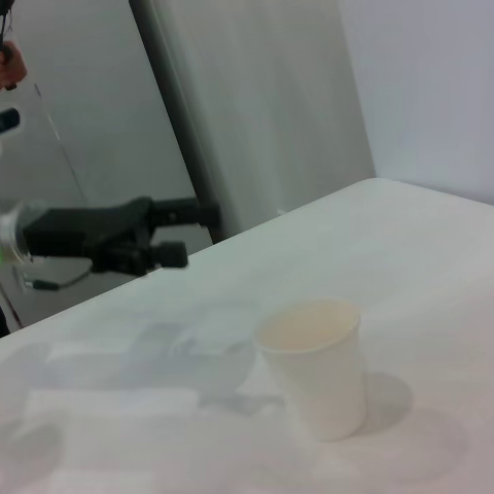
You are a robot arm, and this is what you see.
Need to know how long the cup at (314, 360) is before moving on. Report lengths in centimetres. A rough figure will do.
It measures roughly 10 centimetres.

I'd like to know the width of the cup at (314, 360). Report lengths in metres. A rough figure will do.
It's about 0.07 metres across.

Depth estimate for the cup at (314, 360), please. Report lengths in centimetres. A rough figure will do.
It's roughly 41 centimetres from the lens.

